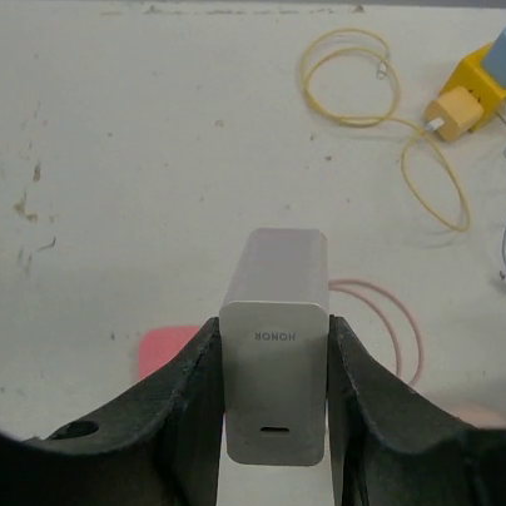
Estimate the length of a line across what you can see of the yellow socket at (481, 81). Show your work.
Real size ≈ 5.9 cm
Edge pixels: (462, 60), (502, 104)
Apparent size = √((502 - 462)² + (104 - 60)²) = 59 px
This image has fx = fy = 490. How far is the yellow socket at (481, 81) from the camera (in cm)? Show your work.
Depth = focal length × real size / apparent size = 490 × 5.9 / 59 = 49.0 cm
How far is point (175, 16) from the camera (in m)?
0.502
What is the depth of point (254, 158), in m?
0.452
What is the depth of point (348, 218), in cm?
44.7
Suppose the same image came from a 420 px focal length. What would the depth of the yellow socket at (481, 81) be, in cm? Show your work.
Depth = focal length × real size / apparent size = 420 × 5.9 / 59 = 42.0 cm
